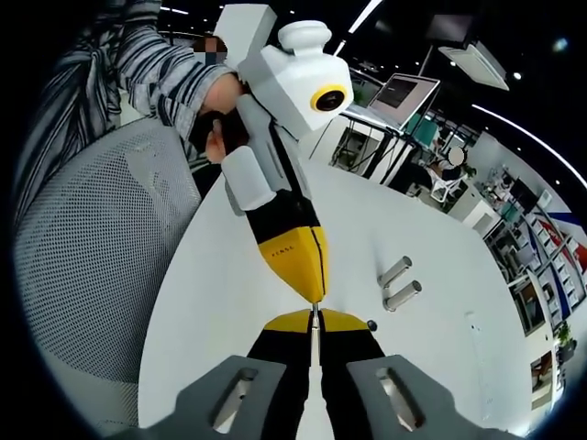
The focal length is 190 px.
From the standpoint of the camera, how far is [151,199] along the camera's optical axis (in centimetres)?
19.2

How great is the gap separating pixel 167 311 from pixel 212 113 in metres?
0.202

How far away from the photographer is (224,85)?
0.325 feet

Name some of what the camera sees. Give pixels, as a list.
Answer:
- thin silvery cotter pin [313,323]
- grey mesh chair [92,275]

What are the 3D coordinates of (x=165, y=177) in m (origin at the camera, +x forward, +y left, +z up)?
(0.212, 0.193, 0.065)

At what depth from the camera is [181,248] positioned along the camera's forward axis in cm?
21.8

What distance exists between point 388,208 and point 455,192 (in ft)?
11.238

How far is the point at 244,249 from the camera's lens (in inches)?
10.07

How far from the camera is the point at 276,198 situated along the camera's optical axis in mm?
95

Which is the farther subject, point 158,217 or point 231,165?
point 158,217

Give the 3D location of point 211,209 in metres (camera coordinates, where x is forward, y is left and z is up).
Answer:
(0.284, 0.150, 0.023)

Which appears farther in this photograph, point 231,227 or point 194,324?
point 231,227

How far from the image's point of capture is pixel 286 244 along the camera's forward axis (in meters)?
0.096

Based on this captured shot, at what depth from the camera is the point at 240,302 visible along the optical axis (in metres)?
0.203

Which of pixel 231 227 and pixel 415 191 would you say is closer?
pixel 231 227

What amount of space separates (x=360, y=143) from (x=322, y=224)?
8.061 feet

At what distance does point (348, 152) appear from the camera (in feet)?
8.376

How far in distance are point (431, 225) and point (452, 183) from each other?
203.6 centimetres
